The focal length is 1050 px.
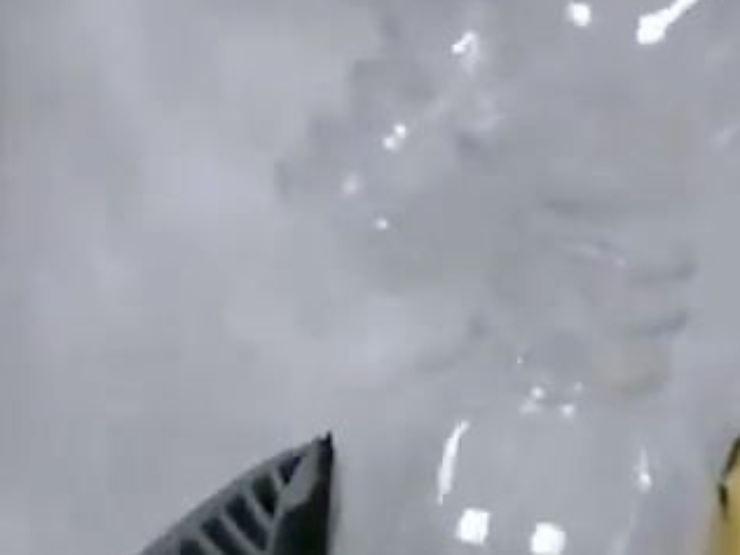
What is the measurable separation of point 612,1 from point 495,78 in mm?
16

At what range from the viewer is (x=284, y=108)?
13.2 centimetres

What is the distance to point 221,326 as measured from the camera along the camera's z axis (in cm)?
14.2

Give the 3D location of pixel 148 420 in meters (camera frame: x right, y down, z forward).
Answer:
(-0.031, 0.020, 0.149)

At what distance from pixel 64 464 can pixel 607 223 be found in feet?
0.28

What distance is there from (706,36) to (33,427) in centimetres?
10.4

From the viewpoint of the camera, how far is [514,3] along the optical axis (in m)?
0.12

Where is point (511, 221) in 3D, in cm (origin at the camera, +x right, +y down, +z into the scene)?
(1.7, -0.7, 12.9)

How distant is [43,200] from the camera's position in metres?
0.14

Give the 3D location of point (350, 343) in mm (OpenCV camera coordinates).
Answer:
(-3, 9, 139)

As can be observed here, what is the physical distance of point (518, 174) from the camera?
0.418 ft

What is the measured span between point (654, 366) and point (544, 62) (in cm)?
4.0

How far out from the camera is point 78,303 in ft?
0.48

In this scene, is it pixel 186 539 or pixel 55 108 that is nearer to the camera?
pixel 186 539

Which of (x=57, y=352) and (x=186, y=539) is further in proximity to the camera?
(x=57, y=352)

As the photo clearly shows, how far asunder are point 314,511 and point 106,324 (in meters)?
0.04

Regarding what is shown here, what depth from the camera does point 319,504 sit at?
4.72 inches

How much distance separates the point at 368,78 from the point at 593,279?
0.04 meters

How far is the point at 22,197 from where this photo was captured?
14.2 cm

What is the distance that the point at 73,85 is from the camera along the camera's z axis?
137 millimetres
